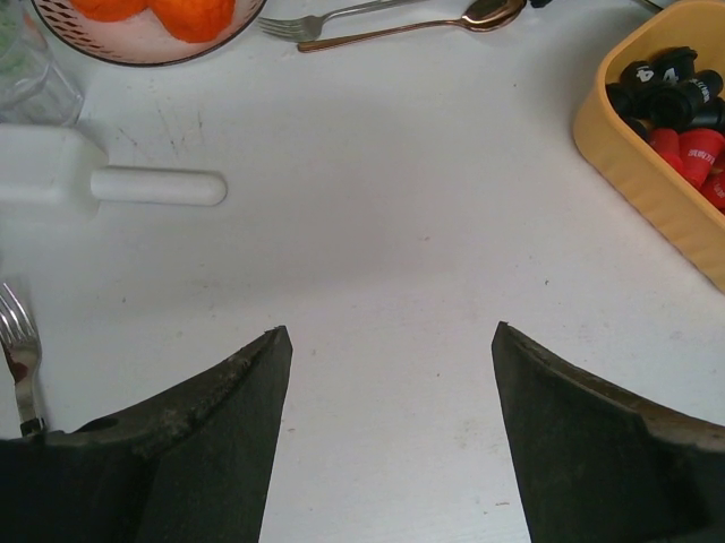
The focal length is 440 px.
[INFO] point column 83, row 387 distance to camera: 0.316 m
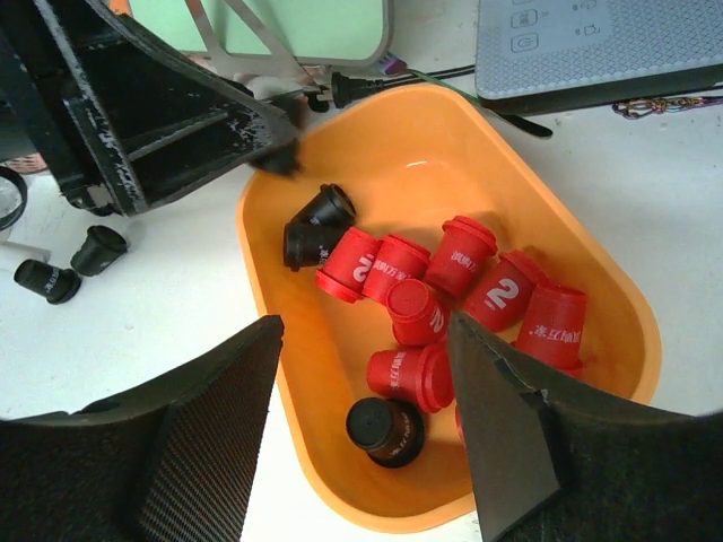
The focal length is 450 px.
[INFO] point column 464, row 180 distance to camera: 0.315 m
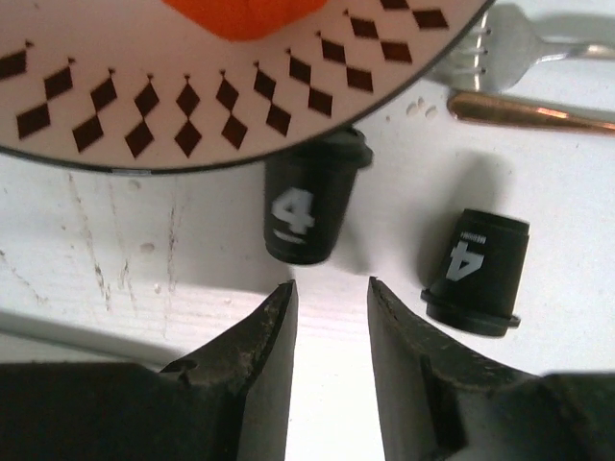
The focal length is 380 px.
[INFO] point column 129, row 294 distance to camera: 0.135 m
